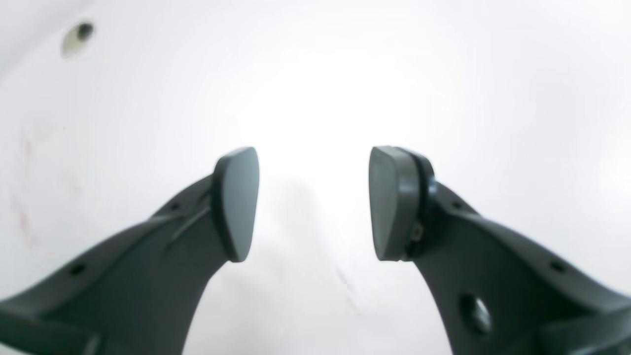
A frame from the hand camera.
[INFO] nearer the camera, pixel (434, 18) or pixel (555, 47): pixel (555, 47)
[INFO] measured depth of pixel (267, 181): 21.6 cm
[INFO] distance camera to pixel (475, 187): 17.1 cm
[INFO] shallower of pixel (127, 168) and pixel (288, 292): pixel (288, 292)
[INFO] pixel (379, 141) depth (from camera): 19.8 cm
